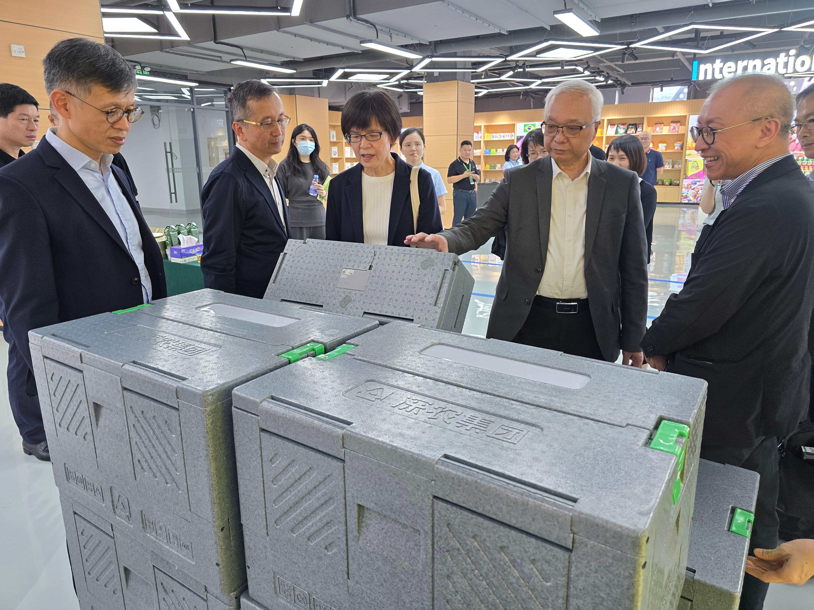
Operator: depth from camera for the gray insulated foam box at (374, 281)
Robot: 1.66 m.
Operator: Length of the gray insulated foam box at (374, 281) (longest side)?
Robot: 0.49 m.
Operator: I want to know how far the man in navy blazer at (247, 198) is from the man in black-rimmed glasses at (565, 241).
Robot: 1.09 m.
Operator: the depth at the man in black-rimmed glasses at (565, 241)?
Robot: 2.23 m.
